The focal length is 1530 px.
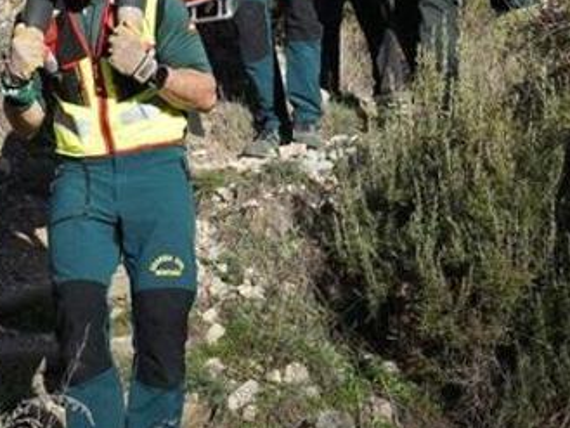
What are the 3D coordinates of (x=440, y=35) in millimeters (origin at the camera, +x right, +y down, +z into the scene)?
(695, -800, 6921)

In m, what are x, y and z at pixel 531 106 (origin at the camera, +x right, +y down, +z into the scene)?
(0.99, -0.44, 6.28)

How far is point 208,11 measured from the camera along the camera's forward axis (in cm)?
634

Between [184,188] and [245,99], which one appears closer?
[184,188]

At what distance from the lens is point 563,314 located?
5.61m

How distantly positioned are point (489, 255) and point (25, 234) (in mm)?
2097

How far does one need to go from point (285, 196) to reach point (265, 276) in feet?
1.76

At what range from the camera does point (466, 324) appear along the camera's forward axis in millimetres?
5723

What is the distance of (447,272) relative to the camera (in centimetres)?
586

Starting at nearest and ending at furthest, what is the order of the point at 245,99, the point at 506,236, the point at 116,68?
the point at 116,68 < the point at 506,236 < the point at 245,99

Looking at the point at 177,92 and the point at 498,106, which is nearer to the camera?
the point at 177,92

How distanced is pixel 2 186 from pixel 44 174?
8.6 inches

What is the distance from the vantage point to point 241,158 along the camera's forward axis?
23.2ft

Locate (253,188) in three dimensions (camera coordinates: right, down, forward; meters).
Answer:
(-0.14, -0.11, 6.75)

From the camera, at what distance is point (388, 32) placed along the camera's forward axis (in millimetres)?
7507

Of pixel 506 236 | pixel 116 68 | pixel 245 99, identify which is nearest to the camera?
pixel 116 68

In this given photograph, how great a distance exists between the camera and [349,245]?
6067mm

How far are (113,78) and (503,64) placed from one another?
8.62ft

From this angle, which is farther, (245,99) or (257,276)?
(245,99)

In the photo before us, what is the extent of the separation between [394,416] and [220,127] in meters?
2.12

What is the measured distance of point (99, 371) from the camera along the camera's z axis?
473cm

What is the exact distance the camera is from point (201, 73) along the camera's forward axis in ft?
15.5

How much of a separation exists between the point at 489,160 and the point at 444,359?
2.51ft
